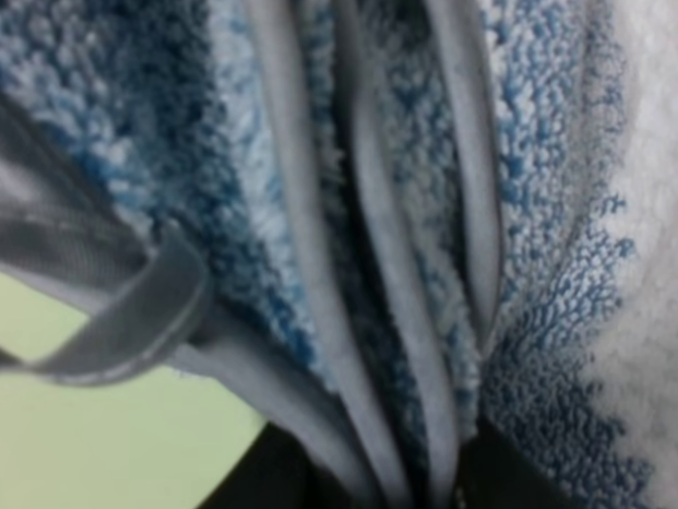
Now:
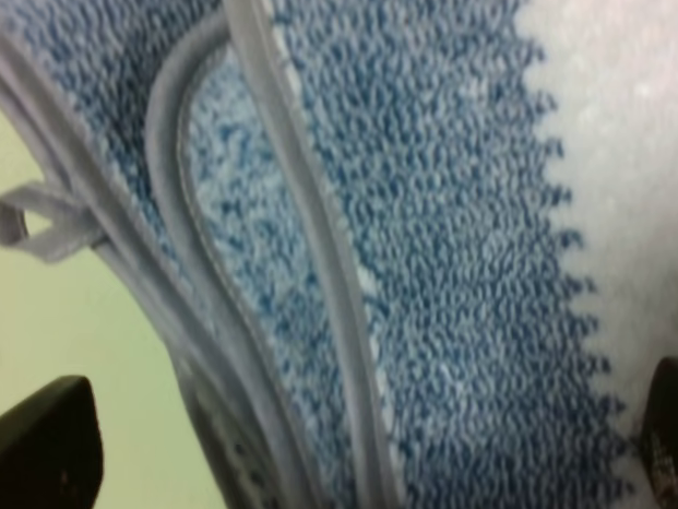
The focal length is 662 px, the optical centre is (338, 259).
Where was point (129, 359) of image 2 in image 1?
out of view
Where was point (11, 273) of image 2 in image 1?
out of view
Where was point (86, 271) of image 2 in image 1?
out of view
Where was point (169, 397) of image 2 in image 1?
out of view
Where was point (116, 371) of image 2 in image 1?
out of view
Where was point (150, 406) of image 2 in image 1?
out of view
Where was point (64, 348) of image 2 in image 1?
out of view
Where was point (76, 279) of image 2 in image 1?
out of view
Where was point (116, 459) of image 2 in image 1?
out of view
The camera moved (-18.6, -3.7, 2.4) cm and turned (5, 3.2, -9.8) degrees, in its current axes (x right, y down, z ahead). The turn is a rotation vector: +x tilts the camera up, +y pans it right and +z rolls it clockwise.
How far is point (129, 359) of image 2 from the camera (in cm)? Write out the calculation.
In image 1: out of view, so can't triangulate
Depth ≈ 20.6 cm
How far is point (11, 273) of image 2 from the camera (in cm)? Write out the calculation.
In image 1: out of view, so can't triangulate
Depth ≈ 20.5 cm
